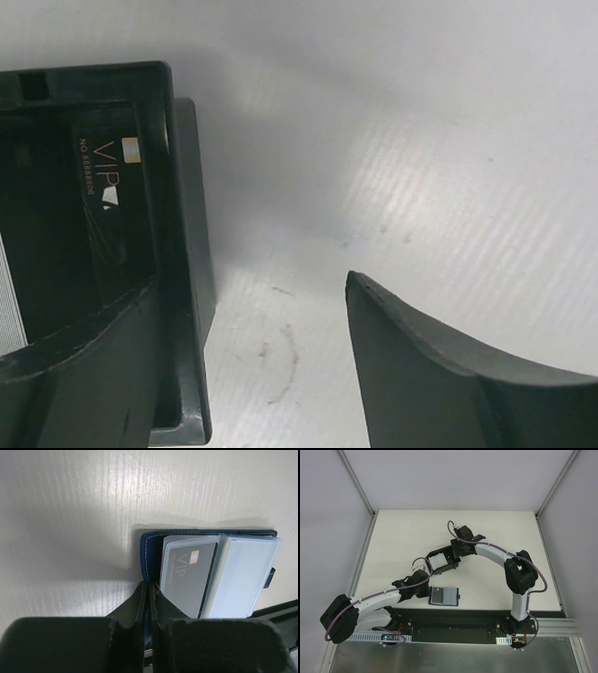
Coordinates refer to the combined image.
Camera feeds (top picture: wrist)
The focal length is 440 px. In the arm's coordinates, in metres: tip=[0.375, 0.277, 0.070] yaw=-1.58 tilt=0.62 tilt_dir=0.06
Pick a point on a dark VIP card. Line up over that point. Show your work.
Dark VIP card: at (110, 199)
Spot straight below the gripper: (265, 233)
Gap right in the image ≈ -0.047 m
Gap up in the image ≈ 0.028 m
Image right, in the arm's axes = (cos(yaw), sin(yaw)) = (cos(-1.58), sin(-1.58)) = (-0.009, -1.000)
Image up, in the arm's axes = (-sin(yaw), cos(yaw)) = (1.000, -0.009)
Move = gap right · image right + gap up · image up = -0.047 · (-0.009, -1.000) + 0.028 · (1.000, -0.009) = (0.028, 0.047) m
Target = tip + move = (0.375, 0.277) + (0.028, 0.047) = (0.403, 0.324) m
Length of the move = √(0.028² + 0.047²) = 0.055 m
Lined up before moving (within 0.02 m)? 0.055 ≥ 0.02, so no
